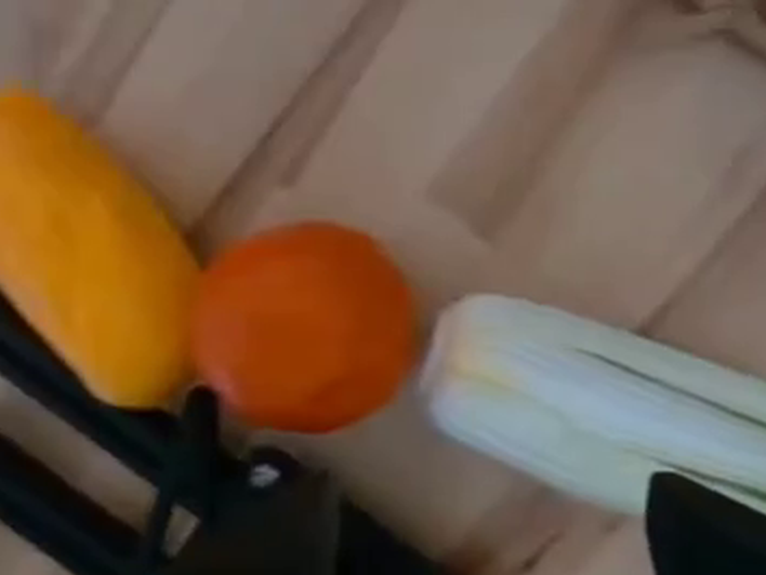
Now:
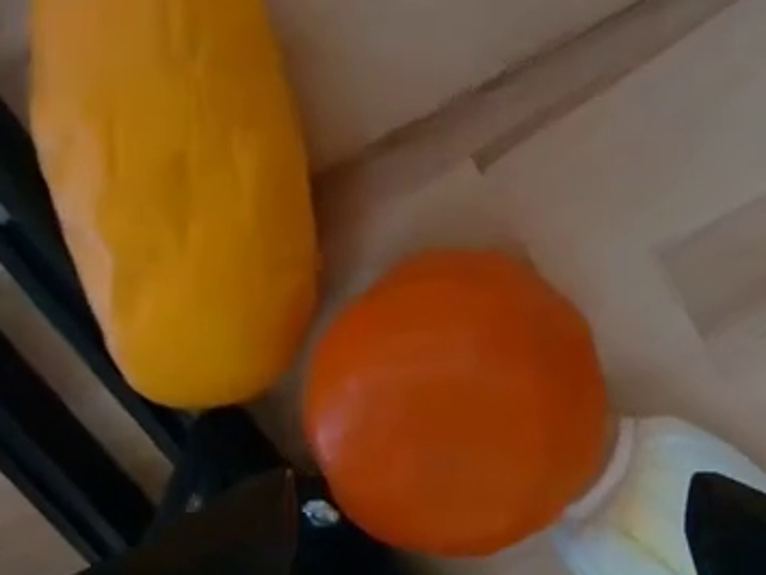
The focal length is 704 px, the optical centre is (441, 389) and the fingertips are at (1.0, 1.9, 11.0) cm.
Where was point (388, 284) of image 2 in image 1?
[227, 255]
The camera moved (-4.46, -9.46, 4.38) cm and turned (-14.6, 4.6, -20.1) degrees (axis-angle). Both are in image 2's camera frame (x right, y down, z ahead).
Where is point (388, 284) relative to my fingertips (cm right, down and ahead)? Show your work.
Same point in image 1: (227, 255)
Lens distortion: small
Without the rotation = (227, 255) rotated by (14.6, -4.6, 20.1) degrees = (240, -36)
Disparity in y = -36 - 284 = -320 px
Pixels from centre = -36 - 389 = -425 px
Depth = (focal length * move down - pixels from centre * move ahead) / disparity = (704 * (-9.46) - (-425) * 4.38) / (-320) = (-6659.84 - (-1861.5)) / (-320) = -4798.34 / (-320) = 15.0 cm
Right of the camera = (x - centre x) * depth / focal length = (388 - 441) * 15.0 / 704 = -1.1 cm
Down from the camera = (y - centre y) * depth / focal length = (284 - 389) * 15.0 / 704 = -2.2 cm
From the fingertips = (right, down, depth) - fingertips = (-1.1, -2.2, 15.0) - (1.0, 1.9, 11.0) = (-2.1, -4.1, 4.0) cm
Would the fingertips close on that exact spot? no
